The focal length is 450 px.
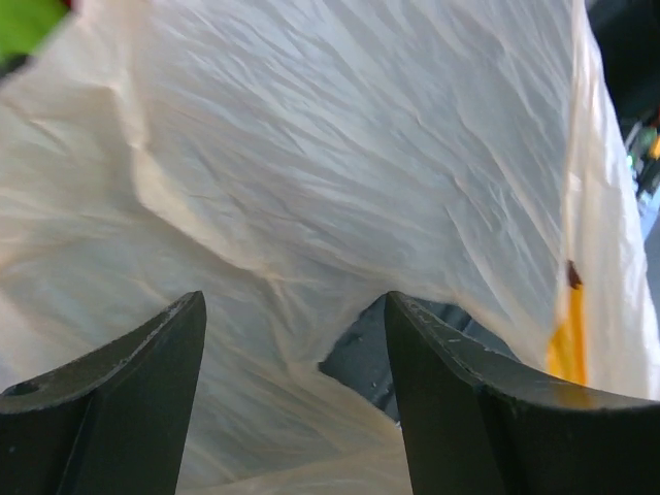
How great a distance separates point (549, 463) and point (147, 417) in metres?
0.073

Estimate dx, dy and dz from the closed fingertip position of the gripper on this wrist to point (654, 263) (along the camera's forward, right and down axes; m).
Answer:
(0.152, 0.221, -0.009)

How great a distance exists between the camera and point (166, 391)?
0.333ft

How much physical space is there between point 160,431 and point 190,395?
2.7 centimetres

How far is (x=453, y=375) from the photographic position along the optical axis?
3.37 inches

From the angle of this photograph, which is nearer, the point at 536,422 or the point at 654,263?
the point at 536,422

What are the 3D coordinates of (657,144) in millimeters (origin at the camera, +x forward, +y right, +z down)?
(313, 220, -69)

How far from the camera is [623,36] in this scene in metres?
0.259

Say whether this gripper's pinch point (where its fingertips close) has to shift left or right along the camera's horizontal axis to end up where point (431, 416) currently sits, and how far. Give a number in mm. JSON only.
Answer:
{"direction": "right", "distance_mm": 34}

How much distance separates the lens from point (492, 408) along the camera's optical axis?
6.9 centimetres

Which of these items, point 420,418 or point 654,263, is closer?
point 420,418

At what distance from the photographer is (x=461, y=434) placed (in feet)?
0.269

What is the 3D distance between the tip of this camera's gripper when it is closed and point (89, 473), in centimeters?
8.9

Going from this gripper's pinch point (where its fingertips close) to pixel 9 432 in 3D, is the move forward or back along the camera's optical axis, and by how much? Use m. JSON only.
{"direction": "back", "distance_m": 0.103}

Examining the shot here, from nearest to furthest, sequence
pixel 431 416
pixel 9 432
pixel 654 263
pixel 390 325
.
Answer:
pixel 9 432 → pixel 431 416 → pixel 390 325 → pixel 654 263

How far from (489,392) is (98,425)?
62 millimetres

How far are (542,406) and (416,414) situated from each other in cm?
5.9

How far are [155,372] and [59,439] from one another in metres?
0.038

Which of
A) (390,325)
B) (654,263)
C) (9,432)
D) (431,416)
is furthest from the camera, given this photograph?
(654,263)

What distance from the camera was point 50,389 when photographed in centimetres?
7.0

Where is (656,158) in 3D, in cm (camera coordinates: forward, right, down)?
(31.4, 22.0, -6.0)

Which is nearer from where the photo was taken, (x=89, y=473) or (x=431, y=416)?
(x=89, y=473)

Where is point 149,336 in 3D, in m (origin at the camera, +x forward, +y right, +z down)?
(0.101, -0.042, 0.021)

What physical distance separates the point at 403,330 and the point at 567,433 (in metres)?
0.075

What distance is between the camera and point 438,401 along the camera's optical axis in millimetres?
94

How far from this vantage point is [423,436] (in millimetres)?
106

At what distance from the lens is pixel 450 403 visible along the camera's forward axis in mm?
88
